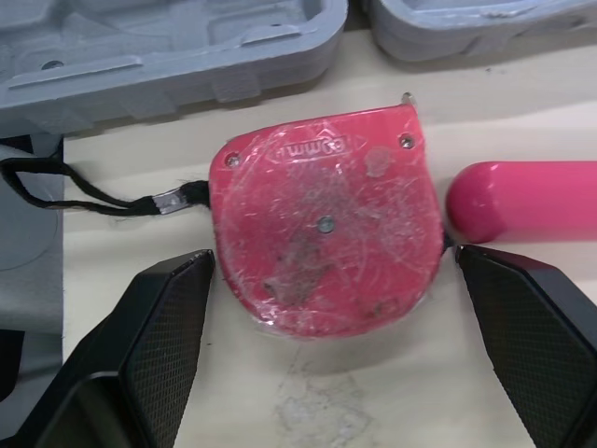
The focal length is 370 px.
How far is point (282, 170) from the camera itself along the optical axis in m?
0.091

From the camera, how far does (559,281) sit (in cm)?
6.9

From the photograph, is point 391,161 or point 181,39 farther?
point 181,39

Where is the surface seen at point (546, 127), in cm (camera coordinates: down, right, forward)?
(-2.9, 7.4, 11.0)

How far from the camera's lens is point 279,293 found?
85mm

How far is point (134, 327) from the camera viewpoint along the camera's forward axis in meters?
0.061

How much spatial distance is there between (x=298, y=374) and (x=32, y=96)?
0.098m

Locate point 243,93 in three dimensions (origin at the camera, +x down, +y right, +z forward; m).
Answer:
(-0.037, -0.016, 0.105)

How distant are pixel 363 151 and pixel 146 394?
0.069 m

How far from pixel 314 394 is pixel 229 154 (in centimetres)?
6.6

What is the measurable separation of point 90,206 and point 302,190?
6.3cm

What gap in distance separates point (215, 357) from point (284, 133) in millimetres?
61

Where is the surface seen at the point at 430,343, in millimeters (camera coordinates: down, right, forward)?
(32, 34, 97)

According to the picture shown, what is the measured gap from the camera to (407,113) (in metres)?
0.094

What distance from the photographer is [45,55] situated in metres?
0.110

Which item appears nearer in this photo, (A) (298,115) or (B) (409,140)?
(B) (409,140)

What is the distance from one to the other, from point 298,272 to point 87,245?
63 mm

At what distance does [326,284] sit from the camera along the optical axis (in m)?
0.085

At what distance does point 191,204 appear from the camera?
106mm

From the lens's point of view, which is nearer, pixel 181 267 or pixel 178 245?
pixel 181 267

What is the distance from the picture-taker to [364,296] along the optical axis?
85 millimetres
